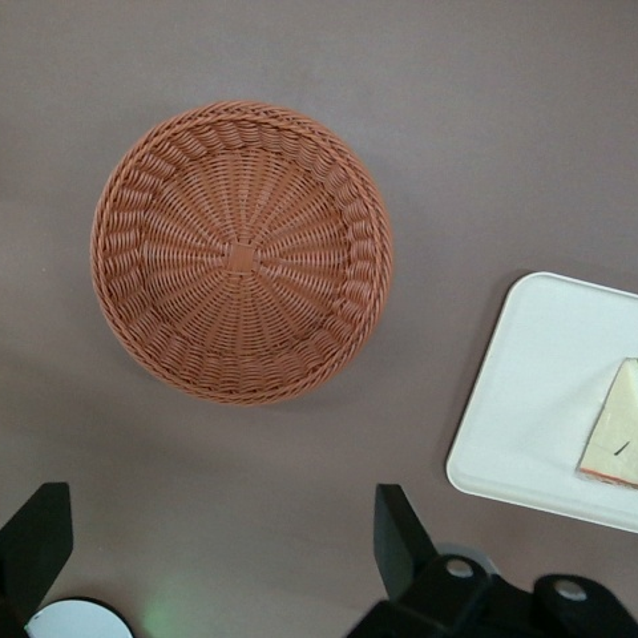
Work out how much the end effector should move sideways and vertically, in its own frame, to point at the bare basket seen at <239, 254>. left 12mm and up 63mm
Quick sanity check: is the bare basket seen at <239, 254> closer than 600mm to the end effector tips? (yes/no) yes
